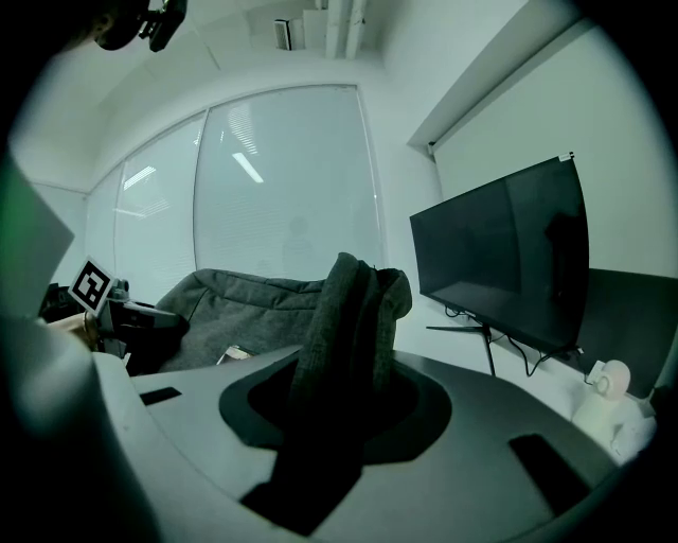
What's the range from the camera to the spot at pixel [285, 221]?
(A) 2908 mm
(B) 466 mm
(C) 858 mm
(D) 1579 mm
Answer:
(C)
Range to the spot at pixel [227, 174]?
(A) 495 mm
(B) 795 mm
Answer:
(B)
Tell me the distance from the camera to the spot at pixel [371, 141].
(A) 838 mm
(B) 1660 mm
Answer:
(A)
